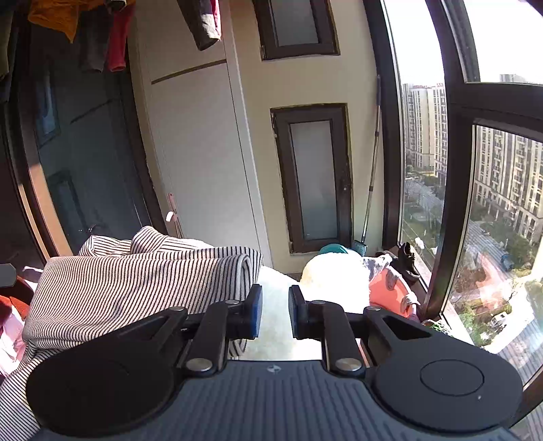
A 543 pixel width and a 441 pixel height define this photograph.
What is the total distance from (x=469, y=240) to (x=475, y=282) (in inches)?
6.60

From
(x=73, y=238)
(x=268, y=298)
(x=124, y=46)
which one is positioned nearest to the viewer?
(x=268, y=298)

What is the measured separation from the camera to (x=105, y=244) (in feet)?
0.865

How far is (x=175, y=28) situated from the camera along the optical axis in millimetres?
1069

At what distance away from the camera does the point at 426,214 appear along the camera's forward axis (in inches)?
45.52

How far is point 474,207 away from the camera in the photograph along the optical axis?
695 millimetres

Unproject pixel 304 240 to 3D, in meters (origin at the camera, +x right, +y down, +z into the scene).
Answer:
(0.204, 0.069, 1.701)

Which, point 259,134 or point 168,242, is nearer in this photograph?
point 168,242

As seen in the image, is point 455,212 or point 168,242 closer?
point 168,242

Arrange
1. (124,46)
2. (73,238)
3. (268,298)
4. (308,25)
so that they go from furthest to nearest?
(73,238) > (308,25) > (124,46) > (268,298)

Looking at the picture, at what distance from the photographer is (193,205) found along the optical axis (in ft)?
5.197

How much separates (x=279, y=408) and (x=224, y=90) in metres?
1.496

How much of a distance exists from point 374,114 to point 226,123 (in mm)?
852

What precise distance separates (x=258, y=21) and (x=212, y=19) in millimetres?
621

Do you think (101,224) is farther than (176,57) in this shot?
Yes

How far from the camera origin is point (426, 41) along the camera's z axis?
715 mm

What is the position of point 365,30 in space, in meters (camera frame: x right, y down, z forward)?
(0.522, -1.136, 1.038)

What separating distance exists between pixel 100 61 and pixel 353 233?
5.449ft

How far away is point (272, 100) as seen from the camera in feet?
4.274

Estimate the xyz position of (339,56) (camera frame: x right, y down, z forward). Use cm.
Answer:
(36.7, -96.9, 114.2)

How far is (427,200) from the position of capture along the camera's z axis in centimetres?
113.2

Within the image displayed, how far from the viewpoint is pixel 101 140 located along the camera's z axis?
1.313 metres

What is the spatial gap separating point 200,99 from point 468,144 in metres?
1.345
